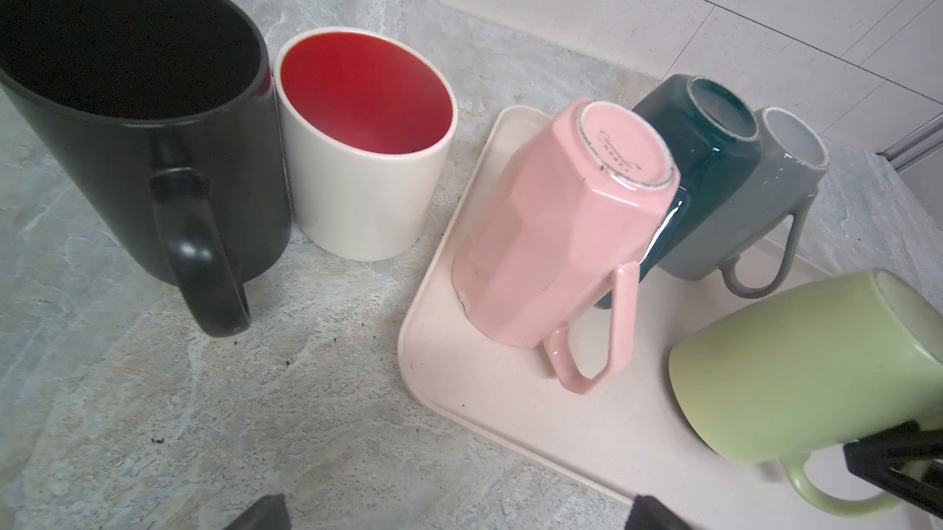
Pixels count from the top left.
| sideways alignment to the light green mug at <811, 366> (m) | 0.175 to the right |
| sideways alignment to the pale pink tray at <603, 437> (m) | 0.089 to the right |
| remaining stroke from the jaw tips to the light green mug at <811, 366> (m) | 0.083 |
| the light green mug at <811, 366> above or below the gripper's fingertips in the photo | above |
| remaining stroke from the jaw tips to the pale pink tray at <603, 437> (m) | 0.098 |
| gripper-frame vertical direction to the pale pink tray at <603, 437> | down |
